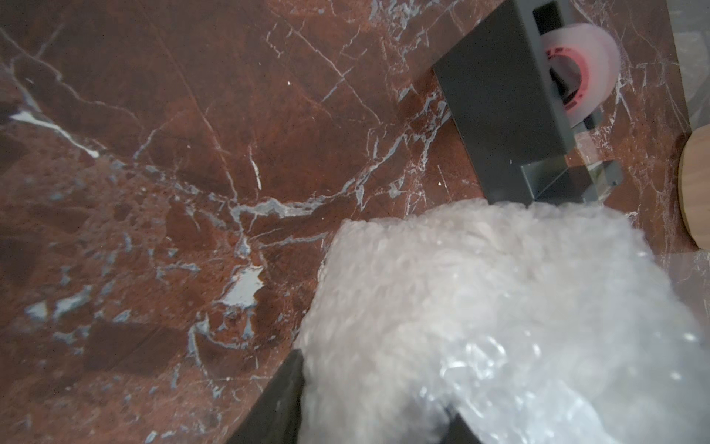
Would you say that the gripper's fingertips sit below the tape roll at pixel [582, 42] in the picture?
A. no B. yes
B
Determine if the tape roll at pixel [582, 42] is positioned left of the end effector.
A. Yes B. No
B
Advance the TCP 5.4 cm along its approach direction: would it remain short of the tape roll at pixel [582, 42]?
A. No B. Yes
B
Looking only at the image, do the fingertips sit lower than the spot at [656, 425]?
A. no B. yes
A
